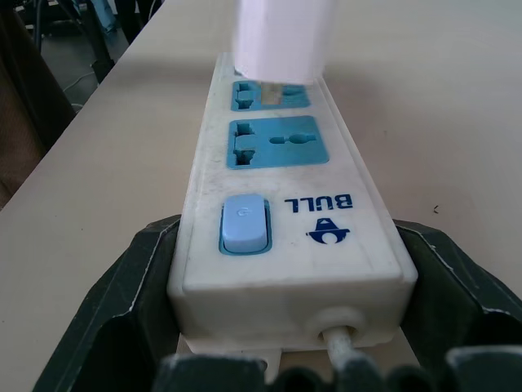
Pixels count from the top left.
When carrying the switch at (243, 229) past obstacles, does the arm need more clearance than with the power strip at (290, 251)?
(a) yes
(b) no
(b)

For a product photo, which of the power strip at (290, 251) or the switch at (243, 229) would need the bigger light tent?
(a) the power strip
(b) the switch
(a)

